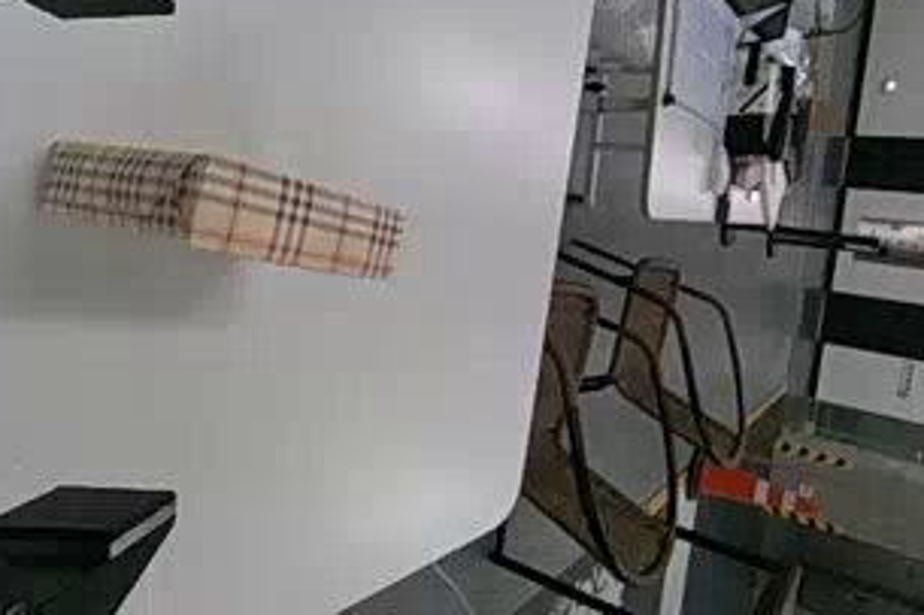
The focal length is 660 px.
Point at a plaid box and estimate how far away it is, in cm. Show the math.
Pixel: (295, 222)
Edge pixels: (43, 163), (400, 247)
Size in the image = √((400 − 43)² + (247 − 163)²) = 367 px
True size ≈ 14.6 cm
Depth = focal length × true size ÷ size in the image = 660 × 14.6 ÷ 367 = 26.3 cm
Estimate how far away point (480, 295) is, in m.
0.546
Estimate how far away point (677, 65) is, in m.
1.165
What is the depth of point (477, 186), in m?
0.523
